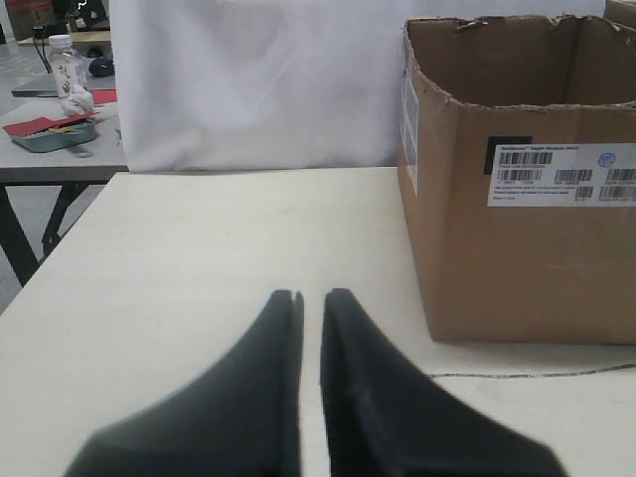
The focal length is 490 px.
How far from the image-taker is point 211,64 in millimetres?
634

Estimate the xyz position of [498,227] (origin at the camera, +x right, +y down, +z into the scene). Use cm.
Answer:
(12.7, 0.7, 34.3)

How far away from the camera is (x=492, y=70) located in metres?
0.60

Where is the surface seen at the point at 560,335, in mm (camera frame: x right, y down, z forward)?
(192, 93, 387)

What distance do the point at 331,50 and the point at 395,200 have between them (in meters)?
0.21

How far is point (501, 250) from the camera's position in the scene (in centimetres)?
35.3

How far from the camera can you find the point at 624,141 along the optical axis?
0.30 metres

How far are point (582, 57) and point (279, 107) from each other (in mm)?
370

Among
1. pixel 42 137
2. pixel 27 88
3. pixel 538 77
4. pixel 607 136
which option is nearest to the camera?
pixel 607 136

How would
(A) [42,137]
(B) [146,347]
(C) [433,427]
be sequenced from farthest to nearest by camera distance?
(A) [42,137], (B) [146,347], (C) [433,427]

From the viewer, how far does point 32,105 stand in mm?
1122

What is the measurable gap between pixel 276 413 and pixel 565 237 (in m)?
0.33

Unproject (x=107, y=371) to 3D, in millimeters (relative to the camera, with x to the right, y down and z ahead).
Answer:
(-163, 121, 386)

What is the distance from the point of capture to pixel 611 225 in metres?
0.34

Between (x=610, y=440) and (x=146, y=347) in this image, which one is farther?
(x=146, y=347)

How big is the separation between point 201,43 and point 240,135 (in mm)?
129

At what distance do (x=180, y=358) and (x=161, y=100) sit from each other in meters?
0.39

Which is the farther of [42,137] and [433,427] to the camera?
[42,137]

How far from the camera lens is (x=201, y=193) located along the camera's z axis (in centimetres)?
65.5

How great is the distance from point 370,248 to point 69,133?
0.64m

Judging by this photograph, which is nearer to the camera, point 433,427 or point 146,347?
point 433,427

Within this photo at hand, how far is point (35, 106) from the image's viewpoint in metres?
1.11

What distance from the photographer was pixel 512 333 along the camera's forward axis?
1.278 feet
